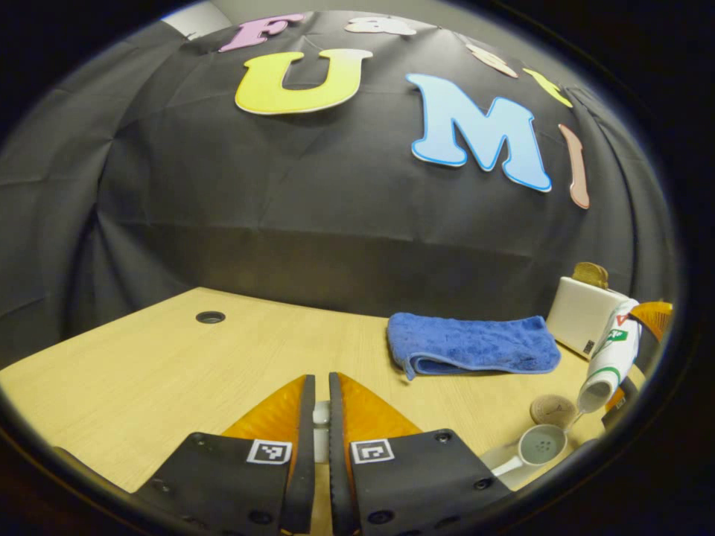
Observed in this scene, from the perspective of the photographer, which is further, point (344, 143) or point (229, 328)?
point (344, 143)

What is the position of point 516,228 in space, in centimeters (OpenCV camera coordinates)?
(39.4, -11.1, 48.5)

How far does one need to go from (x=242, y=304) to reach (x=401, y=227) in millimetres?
408

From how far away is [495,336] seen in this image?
1.318 ft

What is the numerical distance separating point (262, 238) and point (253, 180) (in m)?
0.159

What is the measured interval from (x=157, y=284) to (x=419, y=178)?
78.4 centimetres

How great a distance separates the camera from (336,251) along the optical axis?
522 mm

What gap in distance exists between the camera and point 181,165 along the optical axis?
1.517 feet

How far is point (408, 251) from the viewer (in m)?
0.515

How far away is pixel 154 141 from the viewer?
1.384 feet

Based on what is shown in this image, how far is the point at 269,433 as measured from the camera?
67 mm

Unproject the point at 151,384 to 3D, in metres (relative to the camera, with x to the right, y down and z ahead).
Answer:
(-0.232, 0.156, 0.168)

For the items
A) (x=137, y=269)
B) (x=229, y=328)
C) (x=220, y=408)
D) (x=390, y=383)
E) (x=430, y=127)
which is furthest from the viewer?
(x=137, y=269)

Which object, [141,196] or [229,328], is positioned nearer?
[229,328]

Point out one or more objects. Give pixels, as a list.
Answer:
- lid (322, 414)

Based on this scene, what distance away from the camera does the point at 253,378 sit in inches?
9.85

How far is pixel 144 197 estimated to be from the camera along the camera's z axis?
1.553 ft

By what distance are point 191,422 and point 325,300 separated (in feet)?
1.407
